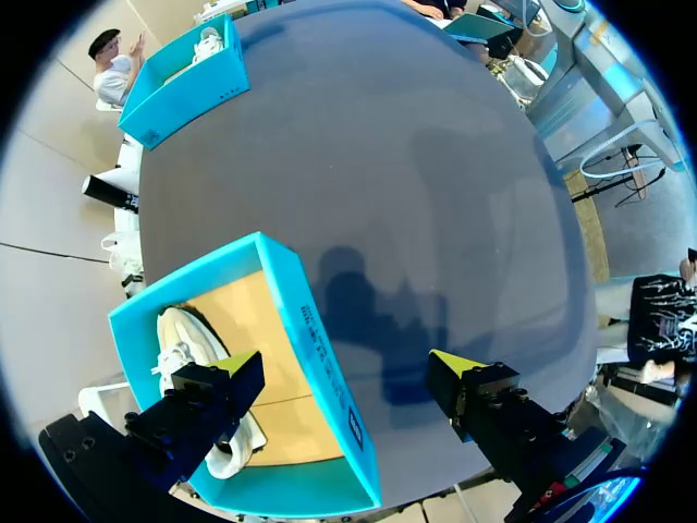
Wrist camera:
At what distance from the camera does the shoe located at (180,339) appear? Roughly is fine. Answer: 0.26 m
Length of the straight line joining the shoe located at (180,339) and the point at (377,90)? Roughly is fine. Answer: 0.57 m
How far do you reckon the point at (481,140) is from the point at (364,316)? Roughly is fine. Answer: 0.41 m
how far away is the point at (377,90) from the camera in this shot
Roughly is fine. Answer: 0.37 m
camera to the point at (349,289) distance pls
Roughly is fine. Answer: 0.34 m
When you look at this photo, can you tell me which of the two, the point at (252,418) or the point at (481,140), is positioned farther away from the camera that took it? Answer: the point at (481,140)
